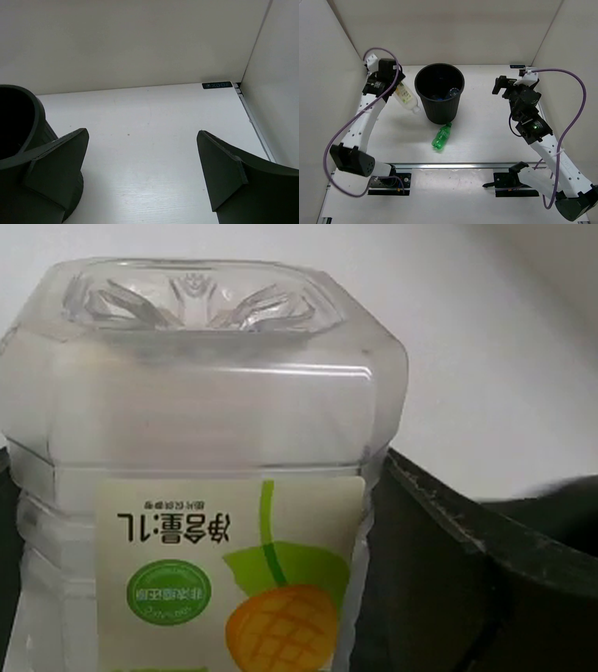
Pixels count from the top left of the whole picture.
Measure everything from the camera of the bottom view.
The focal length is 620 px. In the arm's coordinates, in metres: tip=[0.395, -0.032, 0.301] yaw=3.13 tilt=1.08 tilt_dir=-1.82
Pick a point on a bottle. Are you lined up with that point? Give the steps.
Bottle: pixel (190, 525)
Spot straight below the gripper: (202, 459)
Error right in the image ~ -0.014 m
Error up in the image ~ -0.014 m
Image right, in the arm's axes = (cos(yaw), sin(yaw)) = (cos(3.13), sin(3.13)) = (-1.000, 0.012)
Image up, in the arm's axes = (-sin(yaw), cos(yaw)) = (-0.012, -1.000)
Move = error right * image right + error up * image up = -0.014 * (-1.000, 0.012) + (-0.014) * (-0.012, -1.000) = (0.014, 0.014) m
Goal = tip + move = (0.395, -0.032) + (0.014, 0.014) = (0.409, -0.018) m
Length of the move = sqrt(0.014**2 + 0.014**2) = 0.01980 m
Lined up (within 0.02 m)? 0.01980 < 0.02, so yes
